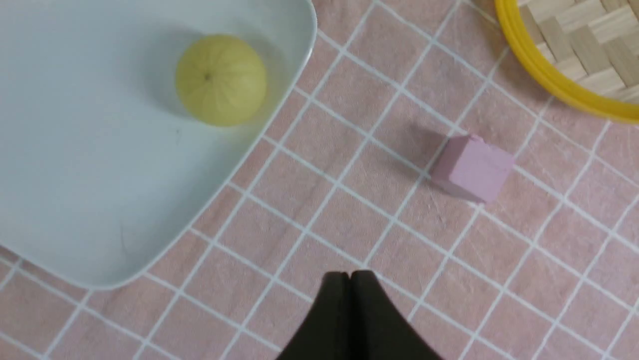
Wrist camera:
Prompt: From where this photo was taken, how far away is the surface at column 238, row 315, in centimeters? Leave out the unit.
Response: 30.7

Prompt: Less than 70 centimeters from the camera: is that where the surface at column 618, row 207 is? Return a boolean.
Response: True

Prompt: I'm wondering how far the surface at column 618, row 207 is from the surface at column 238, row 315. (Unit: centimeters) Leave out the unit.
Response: 28.4

